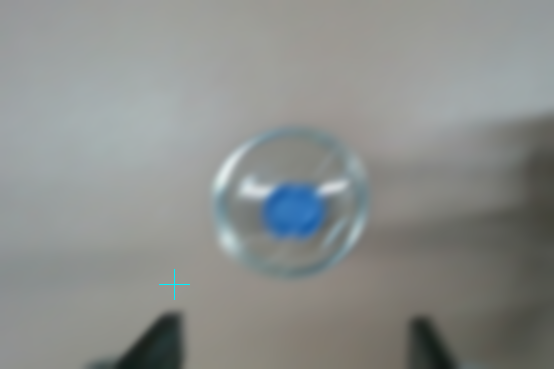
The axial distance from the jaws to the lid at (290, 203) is 9.4 inches.
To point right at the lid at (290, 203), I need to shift 0.8 inches left and 1.3 inches up.
